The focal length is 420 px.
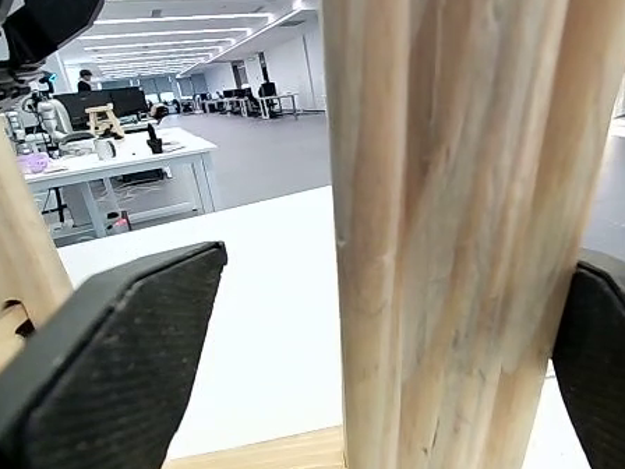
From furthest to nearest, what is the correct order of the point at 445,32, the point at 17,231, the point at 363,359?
the point at 17,231, the point at 363,359, the point at 445,32

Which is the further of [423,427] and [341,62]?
[423,427]

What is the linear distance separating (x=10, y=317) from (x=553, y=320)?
201 mm

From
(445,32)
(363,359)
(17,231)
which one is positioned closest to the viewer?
(445,32)

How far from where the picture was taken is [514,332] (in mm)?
78

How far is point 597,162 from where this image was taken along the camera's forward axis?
0.067m

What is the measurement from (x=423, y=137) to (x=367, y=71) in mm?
14

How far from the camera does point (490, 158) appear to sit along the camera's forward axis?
0.215 ft

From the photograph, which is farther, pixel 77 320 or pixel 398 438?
pixel 398 438

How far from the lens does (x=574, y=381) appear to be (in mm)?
79

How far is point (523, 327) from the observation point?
0.078 meters

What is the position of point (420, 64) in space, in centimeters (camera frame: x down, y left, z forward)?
(-2.6, -1.7, 6.4)

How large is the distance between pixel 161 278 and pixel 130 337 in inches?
0.50

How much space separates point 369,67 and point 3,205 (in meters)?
0.170

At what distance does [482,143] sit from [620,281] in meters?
0.033

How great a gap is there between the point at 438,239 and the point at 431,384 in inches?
1.26

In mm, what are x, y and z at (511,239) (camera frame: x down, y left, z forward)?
(1, -34, 70)

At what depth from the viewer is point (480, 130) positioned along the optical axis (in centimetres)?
6.4

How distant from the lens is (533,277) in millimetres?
73

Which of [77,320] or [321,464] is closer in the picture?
[77,320]

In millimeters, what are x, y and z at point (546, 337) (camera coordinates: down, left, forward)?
(21, -47, 80)

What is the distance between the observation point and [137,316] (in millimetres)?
73

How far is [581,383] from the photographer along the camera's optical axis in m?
0.075
